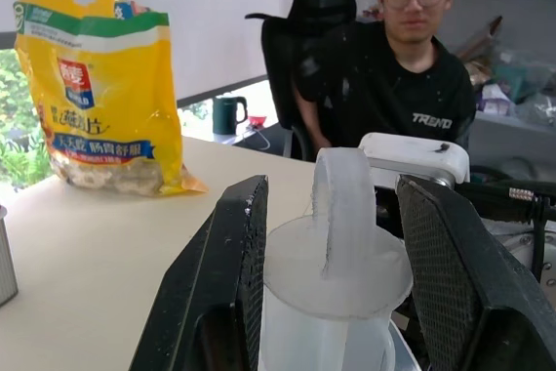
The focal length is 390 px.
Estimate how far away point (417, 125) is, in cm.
98.8
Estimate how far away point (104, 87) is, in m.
0.458
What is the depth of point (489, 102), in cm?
146.3
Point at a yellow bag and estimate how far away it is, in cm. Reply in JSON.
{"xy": [95, 100], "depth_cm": 46.2}
